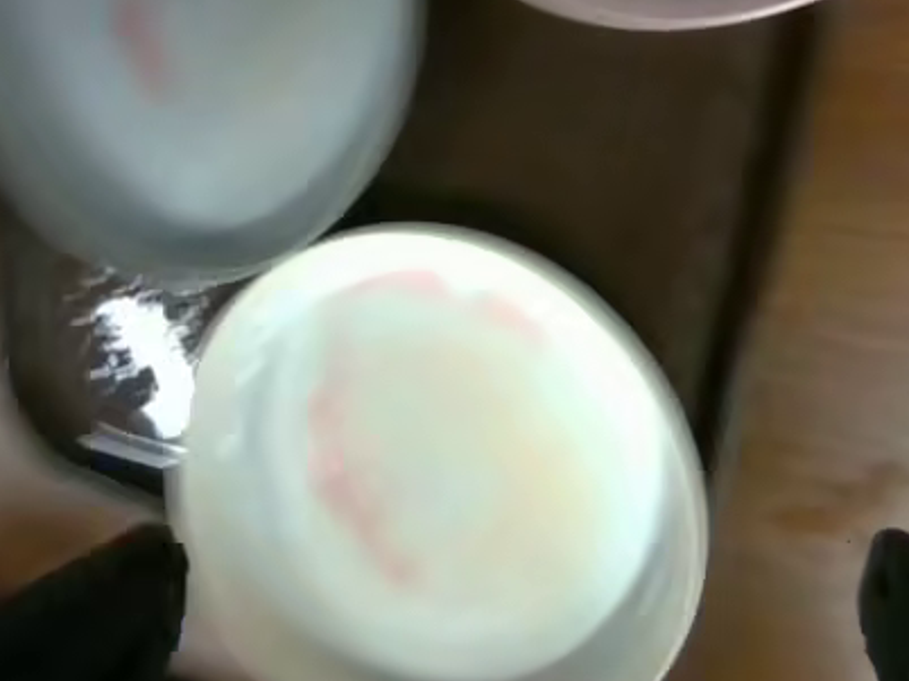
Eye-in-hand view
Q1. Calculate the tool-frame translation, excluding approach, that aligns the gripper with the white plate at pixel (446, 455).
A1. Left: 26 millimeters / down: 89 millimeters

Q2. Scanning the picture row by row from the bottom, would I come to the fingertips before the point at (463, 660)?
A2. No

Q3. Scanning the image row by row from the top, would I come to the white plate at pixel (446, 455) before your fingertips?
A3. Yes

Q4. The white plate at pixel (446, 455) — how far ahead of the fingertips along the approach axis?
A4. Roughly 141 millimeters

